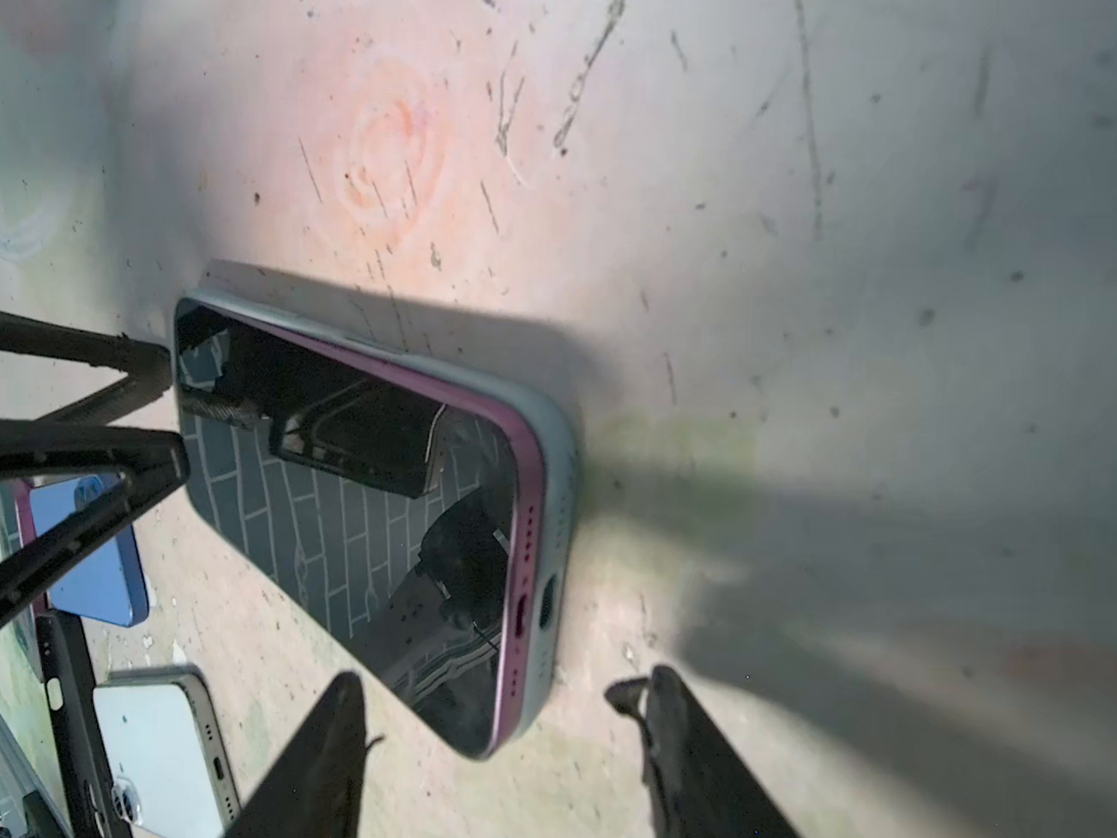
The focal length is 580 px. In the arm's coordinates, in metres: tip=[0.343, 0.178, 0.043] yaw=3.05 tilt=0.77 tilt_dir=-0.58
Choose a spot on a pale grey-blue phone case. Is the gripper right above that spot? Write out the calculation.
Pale grey-blue phone case: pixel (557, 508)
Spot straight below the gripper: (585, 621)
Gap right in the picture: about -0.002 m
Gap up in the picture: about 0.023 m
Picture right, in the arm's axes = (cos(yaw), sin(yaw)) = (cos(3.05), sin(3.05)) = (-0.996, 0.091)
Picture up, in the arm's axes = (-sin(yaw), cos(yaw)) = (-0.091, -0.996)
Move = gap right * picture right + gap up * picture up = -0.002 * (-0.996, 0.091) + 0.023 * (-0.091, -0.996) = (0.000, -0.023) m
New position = tip + move = (0.343, 0.178) + (0.000, -0.023) = (0.343, 0.155) m
Length of the move = sqrt(0.000^2 + (-0.023)^2) = 0.023 m
Lined up (within 0.02 m)? 0.023 >= 0.02, so no
